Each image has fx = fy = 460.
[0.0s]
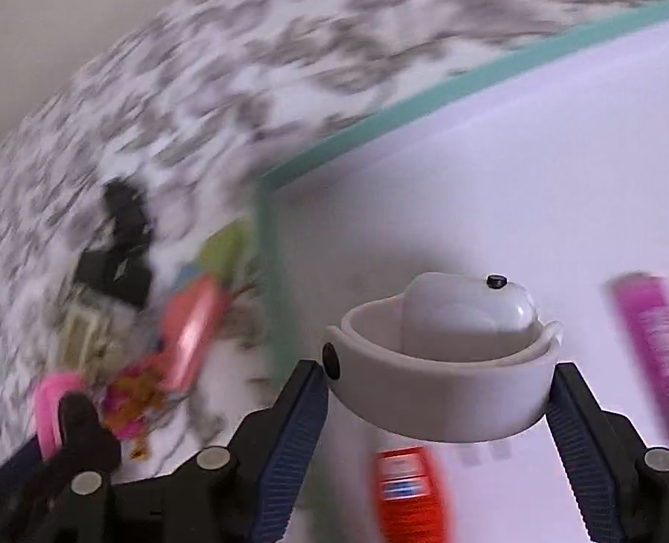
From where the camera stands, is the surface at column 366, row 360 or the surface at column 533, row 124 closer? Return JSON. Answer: {"estimate": "surface at column 366, row 360"}
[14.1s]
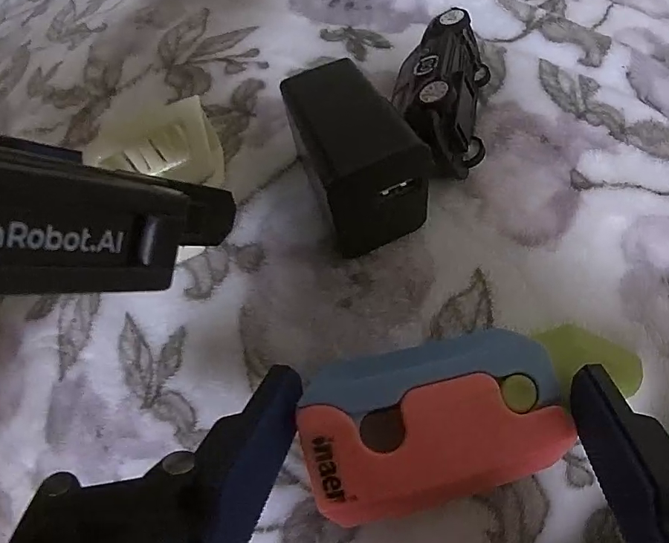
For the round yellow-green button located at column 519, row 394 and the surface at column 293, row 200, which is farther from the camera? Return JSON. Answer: {"estimate": "surface at column 293, row 200"}
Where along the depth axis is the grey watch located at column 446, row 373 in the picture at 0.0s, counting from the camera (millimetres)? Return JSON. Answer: {"estimate_mm": 90}
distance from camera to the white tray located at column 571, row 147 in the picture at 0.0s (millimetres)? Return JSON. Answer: {"estimate_mm": 180}
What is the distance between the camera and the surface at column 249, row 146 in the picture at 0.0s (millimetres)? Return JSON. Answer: {"estimate_mm": 285}
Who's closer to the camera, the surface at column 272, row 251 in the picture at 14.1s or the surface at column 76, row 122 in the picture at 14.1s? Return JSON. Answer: {"estimate": "surface at column 272, row 251 in the picture at 14.1s"}
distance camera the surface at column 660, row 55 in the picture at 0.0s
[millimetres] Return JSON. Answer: {"estimate_mm": 168}
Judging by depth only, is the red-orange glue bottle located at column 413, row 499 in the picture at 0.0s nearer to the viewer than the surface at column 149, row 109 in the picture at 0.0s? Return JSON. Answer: {"estimate": true}
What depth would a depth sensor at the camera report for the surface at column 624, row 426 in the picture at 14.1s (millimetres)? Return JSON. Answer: {"estimate_mm": 75}
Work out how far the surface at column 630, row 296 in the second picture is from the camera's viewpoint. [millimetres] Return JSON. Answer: {"estimate_mm": 128}
